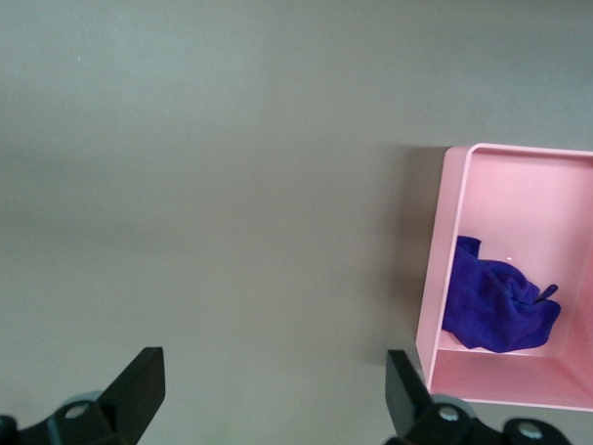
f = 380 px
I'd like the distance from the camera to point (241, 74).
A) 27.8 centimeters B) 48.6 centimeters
B) 48.6 centimeters
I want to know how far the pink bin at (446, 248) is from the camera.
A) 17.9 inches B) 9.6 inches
A) 17.9 inches
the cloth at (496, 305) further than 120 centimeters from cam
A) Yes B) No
B) No
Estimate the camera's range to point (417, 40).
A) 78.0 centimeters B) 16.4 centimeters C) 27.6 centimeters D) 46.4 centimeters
D) 46.4 centimeters
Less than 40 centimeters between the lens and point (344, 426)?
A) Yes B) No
B) No
